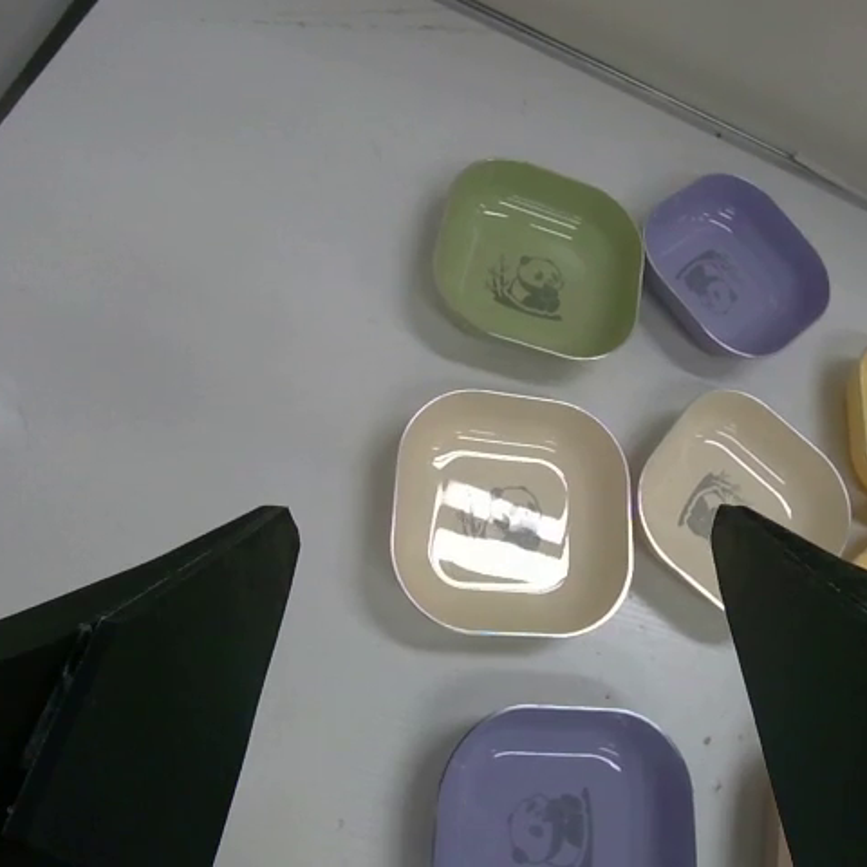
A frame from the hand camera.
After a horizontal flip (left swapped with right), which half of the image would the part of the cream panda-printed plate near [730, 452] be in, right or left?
Left
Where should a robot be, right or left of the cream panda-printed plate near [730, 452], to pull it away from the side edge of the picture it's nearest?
Left
